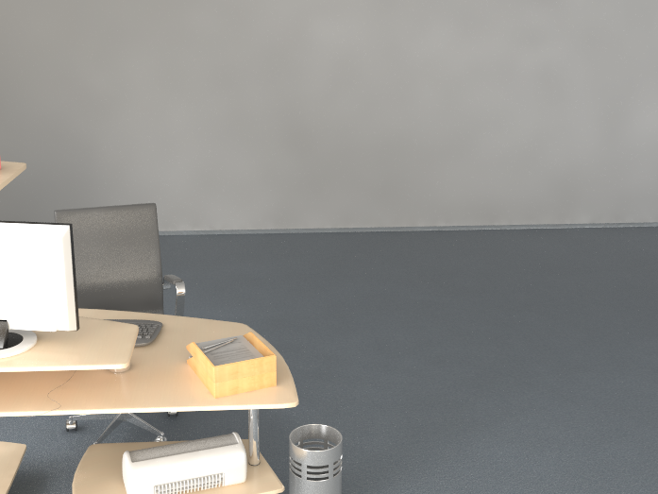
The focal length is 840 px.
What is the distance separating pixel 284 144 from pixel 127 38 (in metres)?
1.57

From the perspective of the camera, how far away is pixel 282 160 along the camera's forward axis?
23.6 ft

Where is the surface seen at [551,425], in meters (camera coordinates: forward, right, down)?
(4.18, 1.08, 0.87)

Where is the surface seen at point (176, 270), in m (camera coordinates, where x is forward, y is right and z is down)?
(6.34, -1.17, 0.18)

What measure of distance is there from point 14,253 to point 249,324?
2723 millimetres

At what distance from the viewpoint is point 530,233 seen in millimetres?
7420

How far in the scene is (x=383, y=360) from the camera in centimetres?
486

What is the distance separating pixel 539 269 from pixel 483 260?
1.44 feet

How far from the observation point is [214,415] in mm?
4206

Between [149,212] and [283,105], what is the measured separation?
3.21m

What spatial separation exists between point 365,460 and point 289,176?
378 centimetres

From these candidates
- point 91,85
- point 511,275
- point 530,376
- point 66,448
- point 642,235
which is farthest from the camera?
point 642,235

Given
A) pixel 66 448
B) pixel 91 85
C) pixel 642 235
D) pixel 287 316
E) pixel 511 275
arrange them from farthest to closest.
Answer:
pixel 642 235 → pixel 91 85 → pixel 511 275 → pixel 287 316 → pixel 66 448

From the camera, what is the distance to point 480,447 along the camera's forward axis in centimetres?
397

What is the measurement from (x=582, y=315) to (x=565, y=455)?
1.84m

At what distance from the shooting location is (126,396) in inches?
111

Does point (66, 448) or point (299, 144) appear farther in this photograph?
point (299, 144)

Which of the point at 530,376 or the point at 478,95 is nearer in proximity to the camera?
the point at 530,376

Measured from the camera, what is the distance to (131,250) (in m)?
4.01

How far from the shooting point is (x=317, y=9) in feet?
22.5

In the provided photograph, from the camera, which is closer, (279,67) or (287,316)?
(287,316)

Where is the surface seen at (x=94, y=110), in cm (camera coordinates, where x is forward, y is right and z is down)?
(689, -196, -115)

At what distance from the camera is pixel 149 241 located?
4.04 meters
